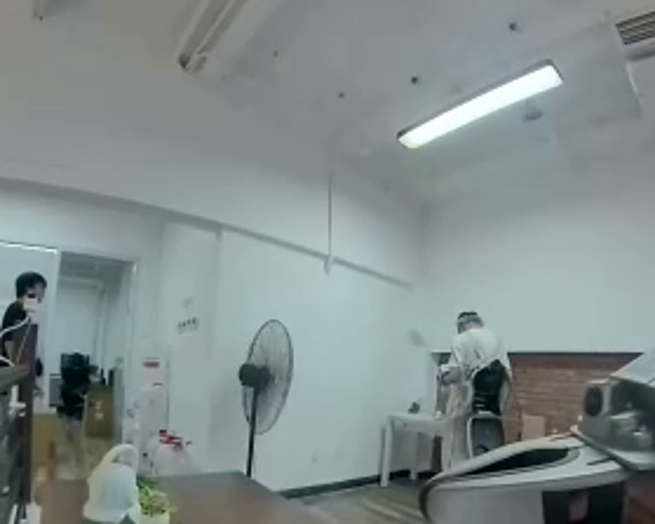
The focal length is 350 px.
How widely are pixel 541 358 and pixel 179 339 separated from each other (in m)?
3.32

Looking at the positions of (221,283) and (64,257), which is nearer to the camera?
(221,283)

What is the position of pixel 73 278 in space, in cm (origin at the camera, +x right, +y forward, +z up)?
(-322.7, 386.4, -3.9)

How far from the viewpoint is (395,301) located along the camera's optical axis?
3688mm

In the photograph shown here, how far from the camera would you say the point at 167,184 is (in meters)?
2.38

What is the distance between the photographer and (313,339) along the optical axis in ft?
9.50

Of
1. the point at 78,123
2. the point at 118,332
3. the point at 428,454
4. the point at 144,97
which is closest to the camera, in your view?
the point at 78,123

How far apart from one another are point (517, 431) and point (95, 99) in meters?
4.40

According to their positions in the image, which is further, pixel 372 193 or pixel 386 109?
pixel 372 193

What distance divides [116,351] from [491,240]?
4627 mm

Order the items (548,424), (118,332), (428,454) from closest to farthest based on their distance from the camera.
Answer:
(548,424) → (428,454) → (118,332)

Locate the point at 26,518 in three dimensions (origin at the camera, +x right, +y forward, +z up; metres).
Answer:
(-1.631, 1.117, -1.315)

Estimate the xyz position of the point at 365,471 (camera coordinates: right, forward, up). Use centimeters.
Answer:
(43.1, 296.2, -193.7)

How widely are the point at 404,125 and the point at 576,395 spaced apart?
280.0cm

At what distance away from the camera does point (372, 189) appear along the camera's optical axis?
381.9 centimetres

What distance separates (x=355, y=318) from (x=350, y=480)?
59.81 inches

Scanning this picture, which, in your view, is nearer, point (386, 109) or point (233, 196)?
point (233, 196)

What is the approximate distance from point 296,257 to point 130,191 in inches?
55.03

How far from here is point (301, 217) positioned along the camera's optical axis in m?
3.10

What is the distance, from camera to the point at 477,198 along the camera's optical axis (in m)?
3.87

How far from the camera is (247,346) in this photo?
2.50 m

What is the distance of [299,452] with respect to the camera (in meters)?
2.56

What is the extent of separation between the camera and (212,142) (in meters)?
2.72
